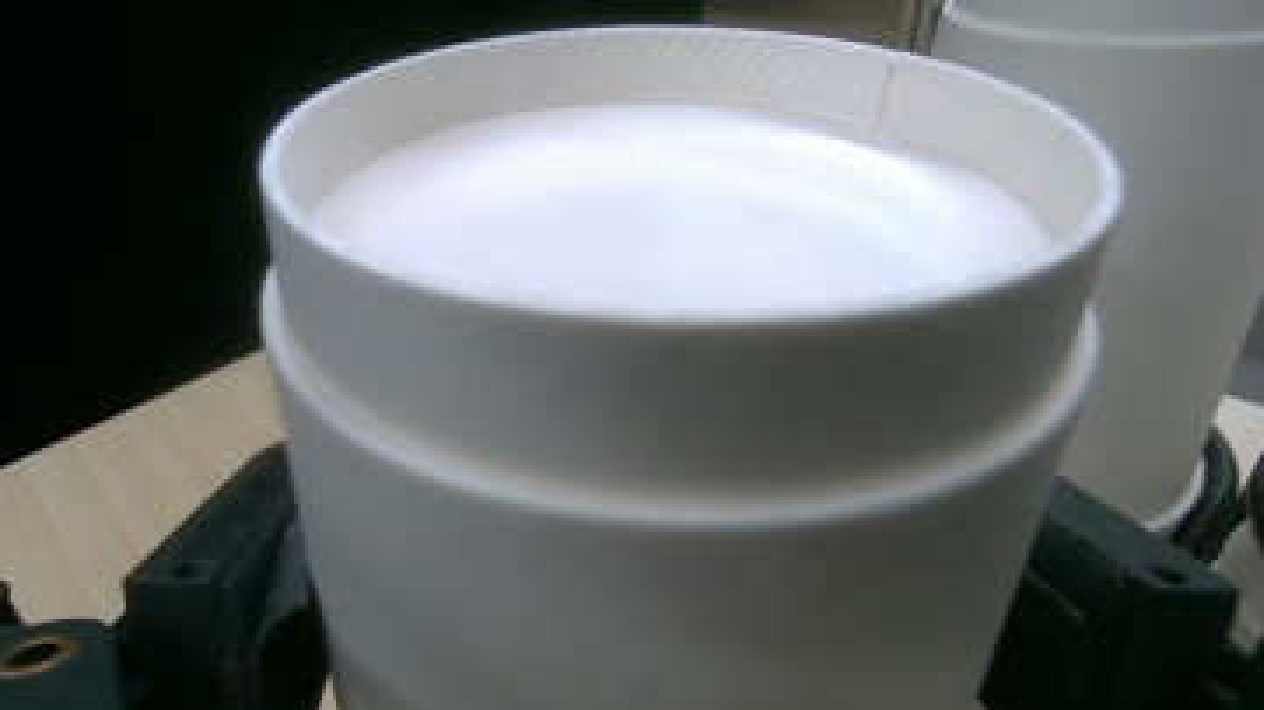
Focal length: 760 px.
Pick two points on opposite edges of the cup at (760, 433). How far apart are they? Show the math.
True span ≈ 5.4 cm
Edge pixels: (288, 433), (1062, 433)
Apparent span = 1062 - 288 = 774 px
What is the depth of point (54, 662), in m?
0.060
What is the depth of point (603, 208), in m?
0.071
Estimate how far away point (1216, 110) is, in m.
0.131
